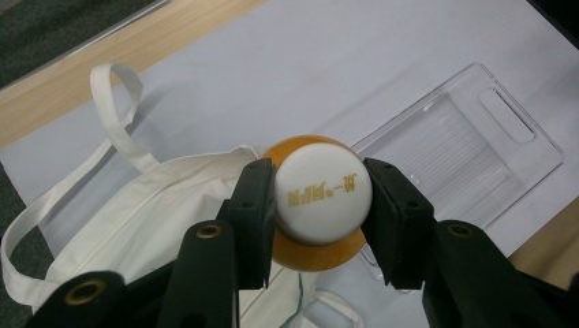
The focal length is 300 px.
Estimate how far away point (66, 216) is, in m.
0.369
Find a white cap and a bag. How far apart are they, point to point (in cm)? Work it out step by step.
White cap: pixel (322, 178), depth: about 9.0 cm
Bag: pixel (127, 242), depth: about 31.7 cm
Gap in the image plane: about 20.1 cm
Depth gap = 31.7 - 9.0 = 22.7 cm
Straight-line distance = sqrt(gap in the image plane^2 + depth gap^2) = sqrt(20.1^2 + 22.7^2) = 30.3 cm
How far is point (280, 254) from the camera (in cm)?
10.1
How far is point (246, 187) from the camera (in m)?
0.085
